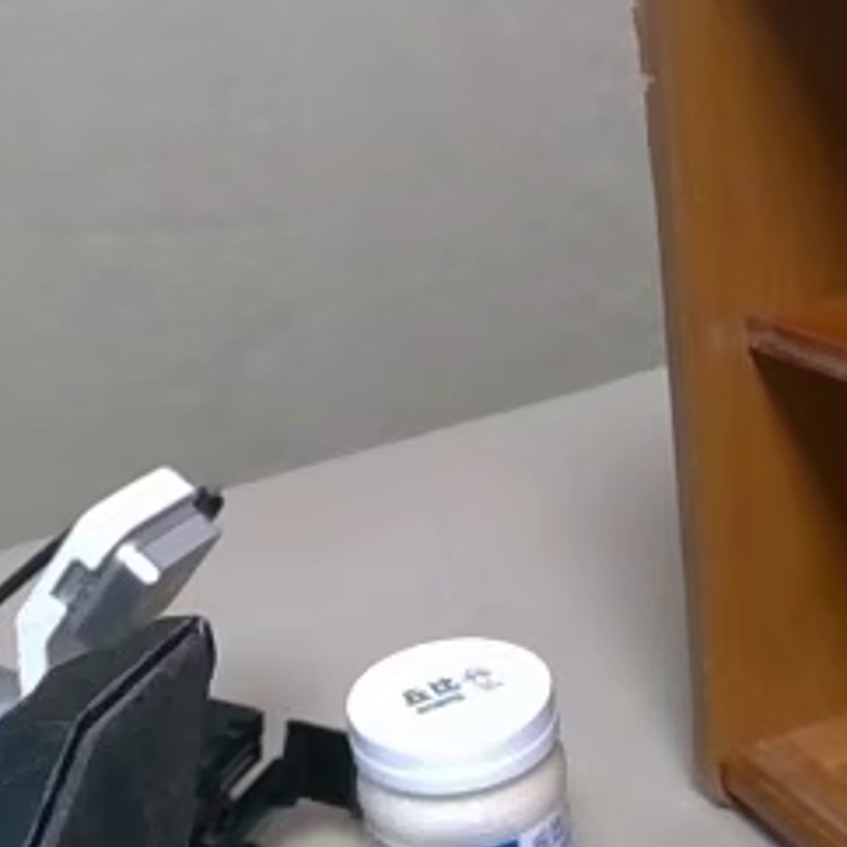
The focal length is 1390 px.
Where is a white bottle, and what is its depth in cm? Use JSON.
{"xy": [449, 722], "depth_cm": 38.7}
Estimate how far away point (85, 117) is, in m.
0.798
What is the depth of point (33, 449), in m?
0.849
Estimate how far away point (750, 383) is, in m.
0.438
